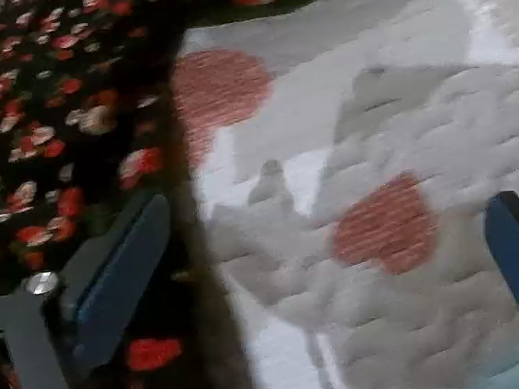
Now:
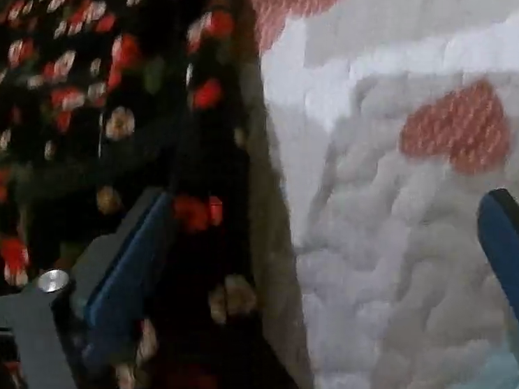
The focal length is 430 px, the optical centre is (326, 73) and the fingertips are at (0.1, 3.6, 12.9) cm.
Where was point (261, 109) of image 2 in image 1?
[200, 229]
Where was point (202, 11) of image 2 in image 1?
[133, 138]
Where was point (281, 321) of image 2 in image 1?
out of view
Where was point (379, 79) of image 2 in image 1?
[307, 185]
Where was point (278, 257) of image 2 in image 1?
[234, 361]
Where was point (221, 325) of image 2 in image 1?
out of view
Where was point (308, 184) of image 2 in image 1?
[252, 297]
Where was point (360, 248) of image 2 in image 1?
[308, 351]
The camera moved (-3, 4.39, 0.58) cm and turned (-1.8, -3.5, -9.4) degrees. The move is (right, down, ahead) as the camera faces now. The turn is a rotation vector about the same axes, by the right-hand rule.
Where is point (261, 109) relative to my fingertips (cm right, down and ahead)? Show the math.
In image 1: (200, 229)
Lens distortion: too large to triangulate
Depth ≈ 20.0 cm
Right of the camera = (x − centre x) × depth ÷ focal length = (261 − 326) × 20.0 ÷ 430 = -3.0 cm
Down from the camera = (y − centre y) × depth ÷ focal length = (109 − 73) × 20.0 ÷ 430 = 1.7 cm
Offset = (right, down, depth) − fingertips = (-3.0, 1.7, 20.0) − (0.1, 3.6, 12.9) = (-3.1, -1.9, 7.1) cm
Is that point where the fingertips would close? no
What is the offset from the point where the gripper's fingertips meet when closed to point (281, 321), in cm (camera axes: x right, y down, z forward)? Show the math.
In image 1: out of view, so can't triangulate
Depth ≈ 14.2 cm
Right of the camera ≈ -1.7 cm
Down from the camera ≈ 9.3 cm
Offset = (right, down, depth) − fingertips = (-1.7, 9.3, 14.2) − (0.1, 3.6, 12.9) = (-1.8, 5.7, 1.3) cm
Is that point where the fingertips would close? no
